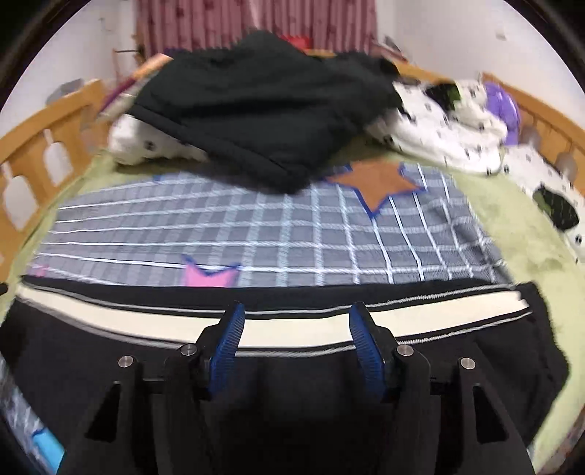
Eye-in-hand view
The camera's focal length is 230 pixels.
Report the depth difference of point [247, 240] with respect to point [426, 383]. 23.5 centimetres
What is the direct line distance between point [475, 196] and point [244, 102]? 51.1 centimetres
Measured from the camera, is point [230, 344] farther than point [475, 196]? Return a boolean. false
Could you check if point [347, 174] is closer to the camera than 90 centimetres? Return a boolean. true
Find out if point [244, 102] is farther than 50 centimetres from the camera
Return a boolean. false
Distance of point [450, 368] relative to point [247, 240]? 26.4 centimetres
Work out how far point [450, 368] is from the camera's viewpoint. 6.2 centimetres
